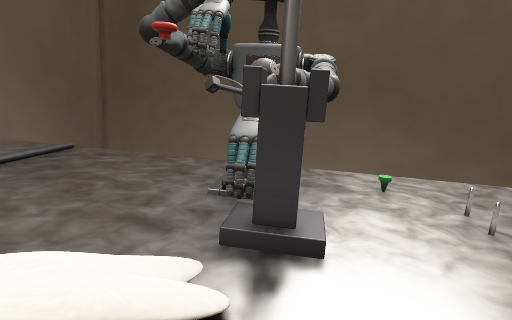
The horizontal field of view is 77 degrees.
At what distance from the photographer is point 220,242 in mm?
401

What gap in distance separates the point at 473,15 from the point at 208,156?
9.917ft

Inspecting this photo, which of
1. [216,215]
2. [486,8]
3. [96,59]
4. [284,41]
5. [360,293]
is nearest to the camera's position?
[360,293]

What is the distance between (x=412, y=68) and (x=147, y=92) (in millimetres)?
2880

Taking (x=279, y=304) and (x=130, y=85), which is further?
(x=130, y=85)

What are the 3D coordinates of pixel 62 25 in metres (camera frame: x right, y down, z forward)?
(-1.895, -1.317, 3.152)

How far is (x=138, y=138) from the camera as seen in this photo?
3874 millimetres

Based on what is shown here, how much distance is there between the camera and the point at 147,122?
12.514 ft

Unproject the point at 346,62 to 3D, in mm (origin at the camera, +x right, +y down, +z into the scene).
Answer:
(933, -1005, 3320)

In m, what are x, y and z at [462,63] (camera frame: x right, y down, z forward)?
(2.018, -0.943, 3.146)

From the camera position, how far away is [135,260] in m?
0.339

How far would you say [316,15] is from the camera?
3.280 metres

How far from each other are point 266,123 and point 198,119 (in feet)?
11.202

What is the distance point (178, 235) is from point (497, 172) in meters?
3.843

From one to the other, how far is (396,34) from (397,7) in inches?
9.84

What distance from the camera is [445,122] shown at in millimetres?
3274

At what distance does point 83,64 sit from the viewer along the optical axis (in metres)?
3.489

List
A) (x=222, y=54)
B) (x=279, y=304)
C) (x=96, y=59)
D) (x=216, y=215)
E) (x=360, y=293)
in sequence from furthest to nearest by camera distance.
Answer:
(x=96, y=59) → (x=222, y=54) → (x=216, y=215) → (x=360, y=293) → (x=279, y=304)

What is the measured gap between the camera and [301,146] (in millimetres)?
381

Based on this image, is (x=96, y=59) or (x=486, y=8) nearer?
(x=486, y=8)

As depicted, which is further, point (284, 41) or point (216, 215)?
point (216, 215)

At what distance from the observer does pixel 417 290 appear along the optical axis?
0.333m

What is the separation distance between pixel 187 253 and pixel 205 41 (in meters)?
0.460
